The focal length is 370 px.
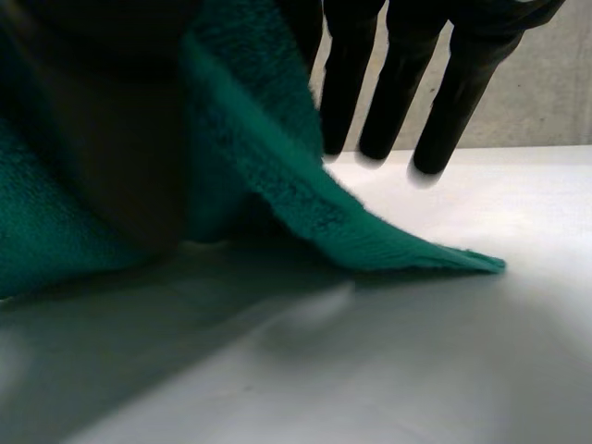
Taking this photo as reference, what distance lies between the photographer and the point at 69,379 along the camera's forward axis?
0.13 meters

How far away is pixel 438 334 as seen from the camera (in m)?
0.13

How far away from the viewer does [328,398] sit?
0.11 m

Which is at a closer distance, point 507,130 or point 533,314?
point 533,314

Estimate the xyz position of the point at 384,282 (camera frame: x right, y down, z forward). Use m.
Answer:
(0.041, 0.029, 0.165)

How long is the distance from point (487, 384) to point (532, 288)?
6.5 centimetres

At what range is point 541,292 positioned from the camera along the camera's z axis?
14.6 centimetres

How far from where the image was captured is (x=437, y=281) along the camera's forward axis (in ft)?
0.53

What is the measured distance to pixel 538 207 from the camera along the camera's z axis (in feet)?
0.81

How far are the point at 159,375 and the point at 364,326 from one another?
7.6cm

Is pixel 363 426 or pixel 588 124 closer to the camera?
pixel 363 426

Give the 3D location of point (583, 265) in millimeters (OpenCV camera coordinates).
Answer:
(131, 21, 163)

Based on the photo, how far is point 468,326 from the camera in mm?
130

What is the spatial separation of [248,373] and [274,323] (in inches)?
1.09

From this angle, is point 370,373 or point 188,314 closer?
point 370,373

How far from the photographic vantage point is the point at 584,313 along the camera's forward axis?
5.13 inches

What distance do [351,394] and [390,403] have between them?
11 mm

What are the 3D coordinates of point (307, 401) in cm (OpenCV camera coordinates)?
(0.4, 5.4, 10.7)

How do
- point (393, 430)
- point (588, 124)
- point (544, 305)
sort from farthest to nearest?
point (588, 124)
point (544, 305)
point (393, 430)

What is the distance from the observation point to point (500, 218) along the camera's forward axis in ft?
0.77

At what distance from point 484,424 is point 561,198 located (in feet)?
0.75

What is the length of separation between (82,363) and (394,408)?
0.11 m

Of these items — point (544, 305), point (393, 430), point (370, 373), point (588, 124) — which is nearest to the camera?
point (393, 430)
